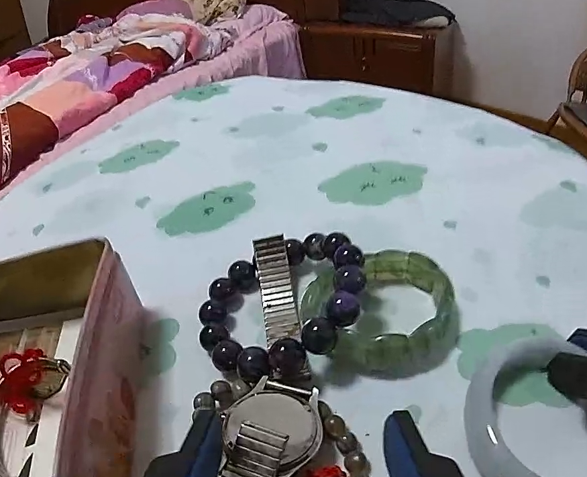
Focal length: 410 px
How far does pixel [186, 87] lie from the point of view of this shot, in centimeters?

Roughly 108.6 cm from the viewpoint.

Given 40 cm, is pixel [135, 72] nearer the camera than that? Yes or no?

no

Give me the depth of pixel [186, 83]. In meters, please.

1.098 m.

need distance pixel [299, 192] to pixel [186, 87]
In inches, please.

About 38.1 in.

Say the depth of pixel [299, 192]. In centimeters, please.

It's 25.9 cm away.

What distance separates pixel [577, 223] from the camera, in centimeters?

I'd say 20.6 cm.

